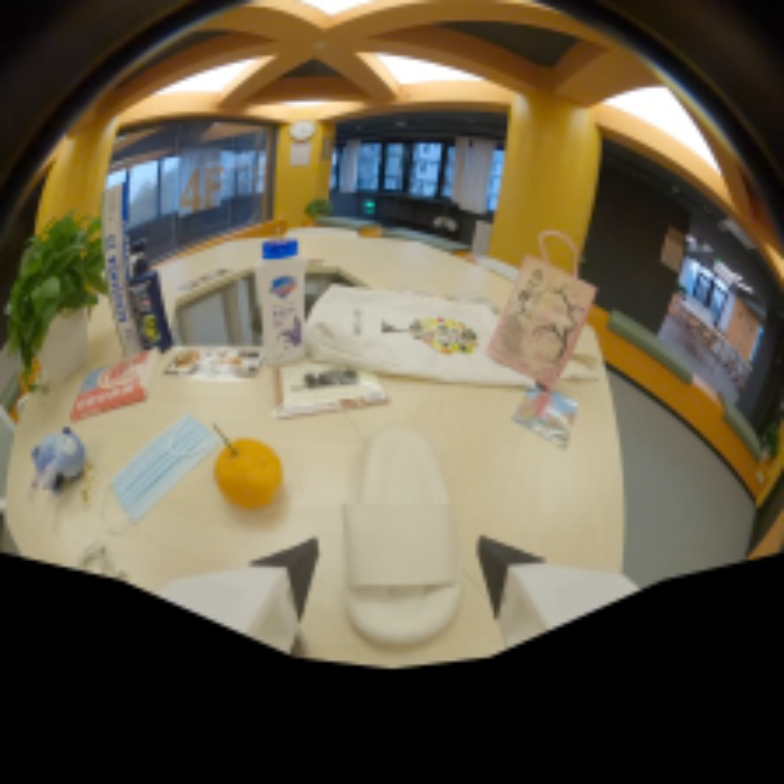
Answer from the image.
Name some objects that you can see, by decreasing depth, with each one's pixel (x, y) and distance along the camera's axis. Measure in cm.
green potted plant: [316, 208], 383.1 cm
white tote bag: [365, 330], 57.8 cm
pink paper gift bag: [544, 316], 48.8 cm
white tube bottle: [281, 271], 39.1 cm
blue face mask: [187, 442], 33.2 cm
orange fruit: [250, 474], 25.6 cm
white slide slipper: [400, 537], 23.9 cm

